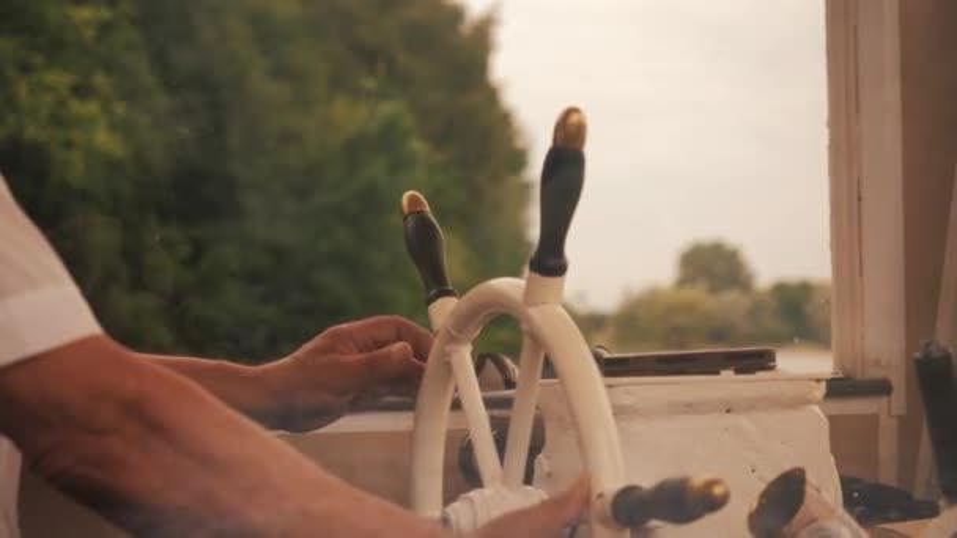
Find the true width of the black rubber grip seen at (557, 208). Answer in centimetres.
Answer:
2.9 cm, roughly.
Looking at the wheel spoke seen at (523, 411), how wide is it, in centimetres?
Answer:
Best guess: 2.0 cm.
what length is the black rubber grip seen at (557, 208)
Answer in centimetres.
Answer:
About 11.1 cm.
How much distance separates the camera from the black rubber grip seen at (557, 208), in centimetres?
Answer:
Close to 161.4 cm.
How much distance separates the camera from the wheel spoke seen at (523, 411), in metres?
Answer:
About 1.725 m from the camera.
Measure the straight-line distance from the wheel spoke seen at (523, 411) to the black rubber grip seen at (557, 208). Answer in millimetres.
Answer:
Looks like 215 mm.
